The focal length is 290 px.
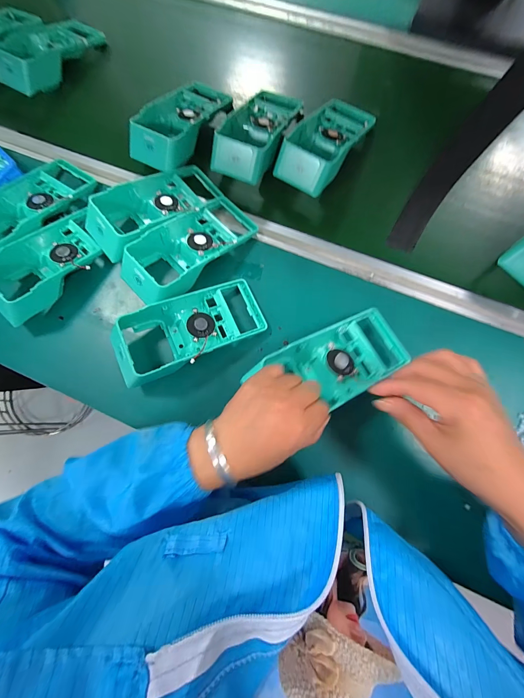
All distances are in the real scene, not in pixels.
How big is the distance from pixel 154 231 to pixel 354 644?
1.451 feet

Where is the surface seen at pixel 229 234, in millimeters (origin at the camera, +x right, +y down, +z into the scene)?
(-46, -162, 403)

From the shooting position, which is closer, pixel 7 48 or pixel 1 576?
pixel 1 576

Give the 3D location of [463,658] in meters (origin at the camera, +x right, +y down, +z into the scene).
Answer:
(0.121, 0.184, 0.186)

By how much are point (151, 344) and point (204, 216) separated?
7.78 inches

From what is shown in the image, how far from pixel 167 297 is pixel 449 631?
1.245 ft

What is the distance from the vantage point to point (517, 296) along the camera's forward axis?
0.40 meters

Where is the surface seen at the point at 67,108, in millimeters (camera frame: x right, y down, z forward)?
(-356, -441, 515)

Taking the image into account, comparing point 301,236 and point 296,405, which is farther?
point 301,236

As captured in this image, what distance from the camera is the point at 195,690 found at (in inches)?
6.12

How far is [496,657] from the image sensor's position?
0.19 metres

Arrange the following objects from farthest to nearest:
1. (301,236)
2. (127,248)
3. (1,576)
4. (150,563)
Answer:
1. (301,236)
2. (127,248)
3. (1,576)
4. (150,563)

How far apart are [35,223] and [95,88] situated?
12.99 inches

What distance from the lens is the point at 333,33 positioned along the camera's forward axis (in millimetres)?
504

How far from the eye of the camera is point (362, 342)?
353mm

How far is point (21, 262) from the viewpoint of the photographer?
40.9 cm

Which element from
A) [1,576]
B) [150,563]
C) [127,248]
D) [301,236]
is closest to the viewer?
[150,563]

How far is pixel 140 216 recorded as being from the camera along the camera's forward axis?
424mm

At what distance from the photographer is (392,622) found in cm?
20.6

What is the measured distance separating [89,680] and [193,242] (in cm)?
39.3

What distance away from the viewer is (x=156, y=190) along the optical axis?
16.75 inches

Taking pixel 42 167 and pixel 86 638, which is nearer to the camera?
pixel 86 638

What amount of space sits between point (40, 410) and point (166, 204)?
111.9cm
